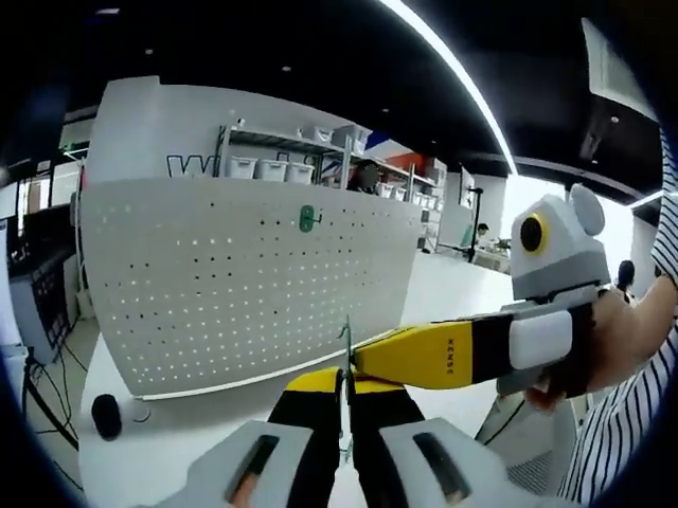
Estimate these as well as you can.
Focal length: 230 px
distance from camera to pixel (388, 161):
3.95 metres
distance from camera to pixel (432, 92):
2.23 metres
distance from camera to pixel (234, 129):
1.73 metres
